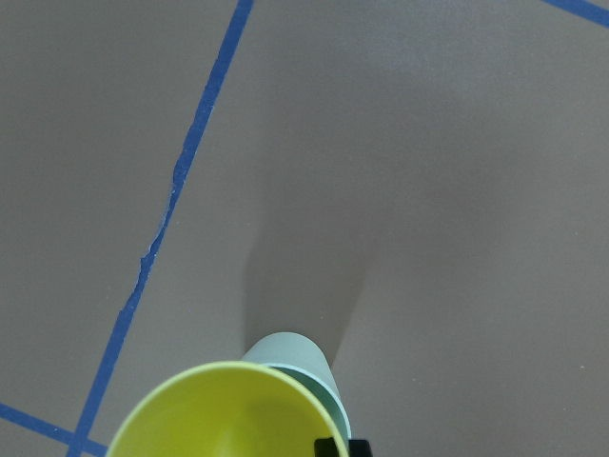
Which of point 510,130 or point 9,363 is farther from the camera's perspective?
point 9,363

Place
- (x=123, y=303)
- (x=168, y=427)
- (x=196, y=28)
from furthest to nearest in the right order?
(x=123, y=303) → (x=196, y=28) → (x=168, y=427)

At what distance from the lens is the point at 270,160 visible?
11.51 inches

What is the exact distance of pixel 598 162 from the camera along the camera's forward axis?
0.948 ft

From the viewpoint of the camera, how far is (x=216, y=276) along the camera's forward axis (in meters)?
0.301

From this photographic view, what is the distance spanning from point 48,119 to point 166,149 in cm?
8.2

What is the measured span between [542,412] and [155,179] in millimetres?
313

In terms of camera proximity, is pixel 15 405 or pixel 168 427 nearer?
pixel 168 427

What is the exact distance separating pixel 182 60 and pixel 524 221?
251mm

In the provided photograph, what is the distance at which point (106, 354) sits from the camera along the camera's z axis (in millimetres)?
309

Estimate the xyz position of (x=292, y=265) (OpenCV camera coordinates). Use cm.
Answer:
(-0.8, 2.6, 29.9)

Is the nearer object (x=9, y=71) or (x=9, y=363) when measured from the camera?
(x=9, y=71)

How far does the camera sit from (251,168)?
29.3 cm

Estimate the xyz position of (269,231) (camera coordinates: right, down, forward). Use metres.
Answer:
(-0.024, 0.003, 0.298)

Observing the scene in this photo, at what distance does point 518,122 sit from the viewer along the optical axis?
11.30 inches

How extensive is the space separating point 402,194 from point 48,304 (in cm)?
25.6

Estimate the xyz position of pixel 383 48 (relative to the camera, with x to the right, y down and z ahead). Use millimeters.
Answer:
(51, -115, 283)

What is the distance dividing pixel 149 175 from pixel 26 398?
0.608 feet

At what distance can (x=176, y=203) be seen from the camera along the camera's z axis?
0.296 metres

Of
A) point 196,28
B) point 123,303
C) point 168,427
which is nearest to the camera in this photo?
point 168,427

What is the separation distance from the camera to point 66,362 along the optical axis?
310 millimetres

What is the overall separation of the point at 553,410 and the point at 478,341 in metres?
0.074

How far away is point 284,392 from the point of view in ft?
0.591
